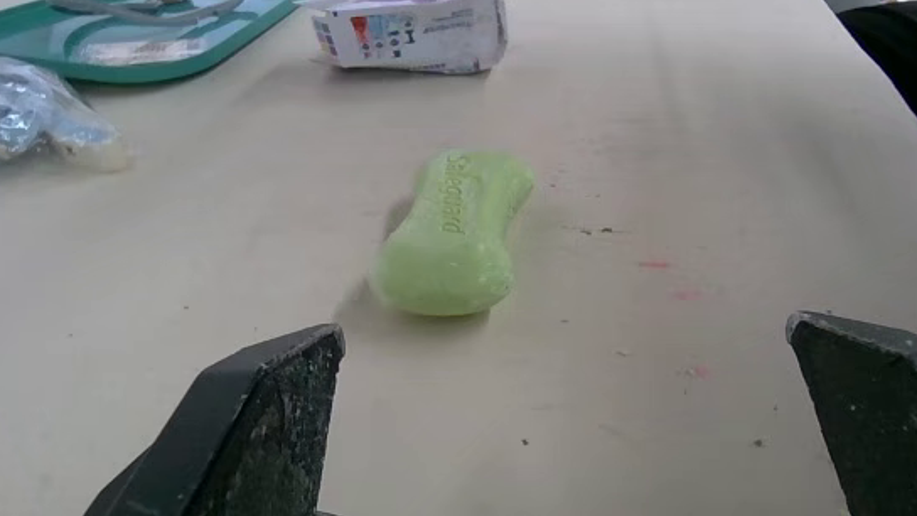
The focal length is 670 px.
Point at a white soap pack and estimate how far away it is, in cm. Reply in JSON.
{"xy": [445, 27], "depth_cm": 39.7}
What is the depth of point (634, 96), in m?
0.360
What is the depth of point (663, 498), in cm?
16.2
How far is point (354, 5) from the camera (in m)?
0.390
